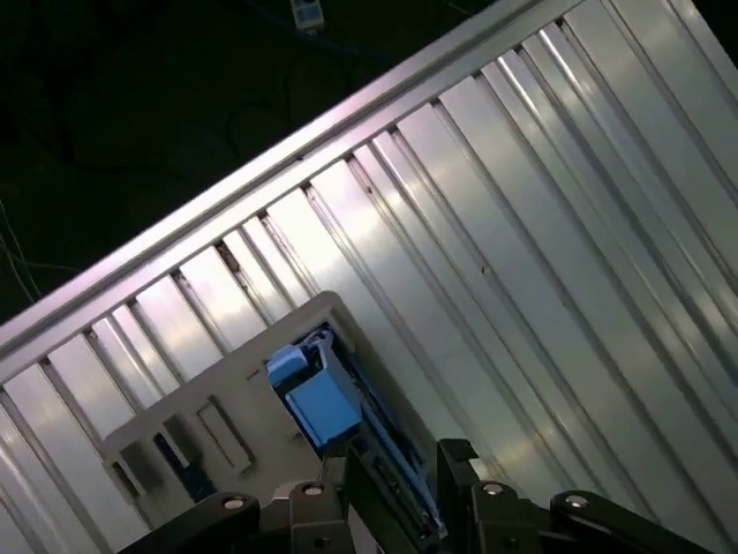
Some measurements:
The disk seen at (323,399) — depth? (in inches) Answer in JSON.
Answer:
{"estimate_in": 7.5}
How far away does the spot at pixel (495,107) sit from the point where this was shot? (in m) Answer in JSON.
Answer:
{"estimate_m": 0.358}
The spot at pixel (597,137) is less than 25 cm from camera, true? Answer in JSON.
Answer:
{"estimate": false}
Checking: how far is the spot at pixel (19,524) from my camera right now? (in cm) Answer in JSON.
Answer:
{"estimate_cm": 34.0}
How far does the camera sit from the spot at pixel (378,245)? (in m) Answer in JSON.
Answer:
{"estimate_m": 0.352}
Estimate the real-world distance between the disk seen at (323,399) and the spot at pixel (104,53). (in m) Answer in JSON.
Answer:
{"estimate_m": 1.359}
